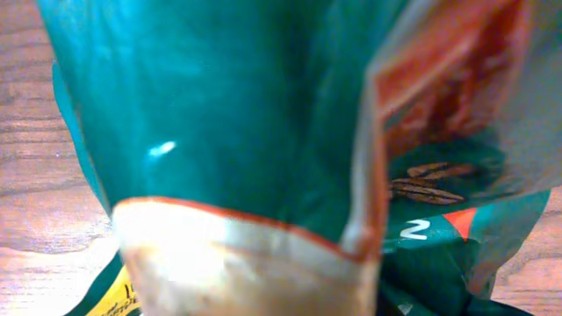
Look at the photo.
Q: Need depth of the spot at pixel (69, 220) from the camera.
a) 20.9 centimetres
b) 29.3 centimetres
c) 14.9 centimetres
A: c)
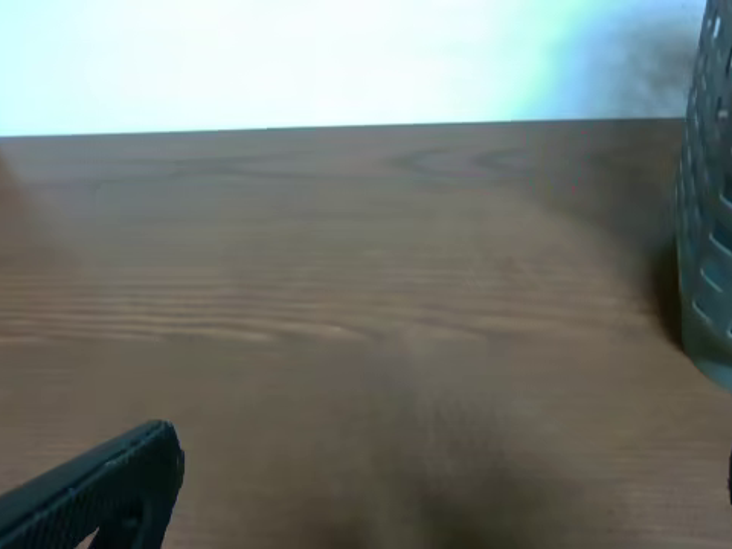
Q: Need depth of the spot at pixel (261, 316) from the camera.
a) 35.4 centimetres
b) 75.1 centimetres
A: a)
